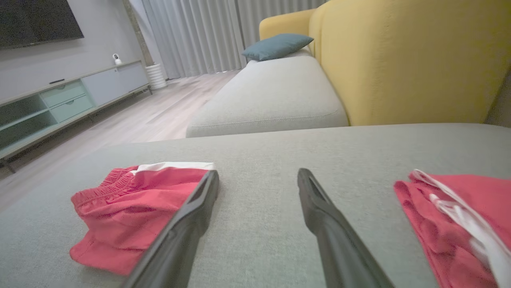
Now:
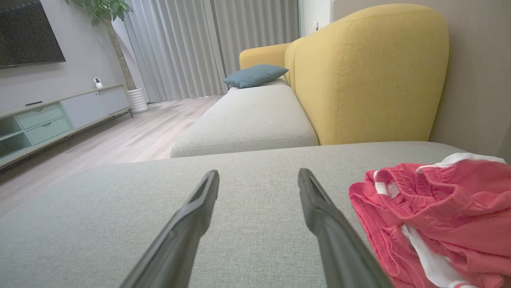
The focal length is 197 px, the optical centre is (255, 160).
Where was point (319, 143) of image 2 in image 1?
[350, 123]
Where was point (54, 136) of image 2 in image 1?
[78, 113]
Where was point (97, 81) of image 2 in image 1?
[116, 58]
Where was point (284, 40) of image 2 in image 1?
[309, 6]
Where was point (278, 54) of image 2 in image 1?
[302, 22]
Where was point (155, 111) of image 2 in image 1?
[174, 88]
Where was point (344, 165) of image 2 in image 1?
[387, 153]
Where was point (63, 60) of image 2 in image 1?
[81, 36]
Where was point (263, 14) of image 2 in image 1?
out of view
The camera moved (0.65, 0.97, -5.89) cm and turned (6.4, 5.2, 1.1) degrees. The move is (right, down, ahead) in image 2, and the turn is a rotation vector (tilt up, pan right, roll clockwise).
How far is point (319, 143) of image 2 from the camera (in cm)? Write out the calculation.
Match in image 1: (350, 123)
Lens distortion: small
With the camera's turn undone = (350, 123) rotated by (-6.4, -5.2, -1.1) degrees = (327, 145)
Disparity in x = 327 - 319 = 8 px, too small to triangulate
Depth ≈ 72.7 cm
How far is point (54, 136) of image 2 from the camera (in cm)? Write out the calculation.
Match in image 1: (78, 113)
Lens distortion: too large to triangulate
Depth ≈ 189.6 cm
